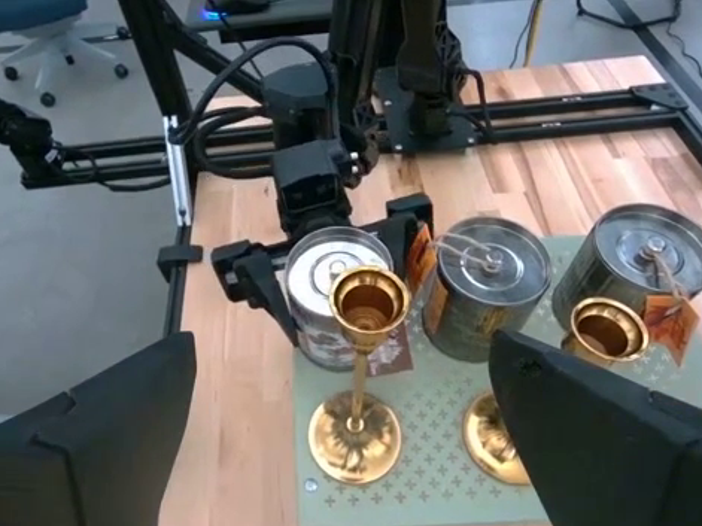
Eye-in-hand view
Point x=297, y=26 appears at a camera distance of 87.5 centimetres.
From the lens, point x=672, y=228 is about 35.7 centimetres away.
The camera is separated from point x=482, y=368 by 38.8 centimetres.
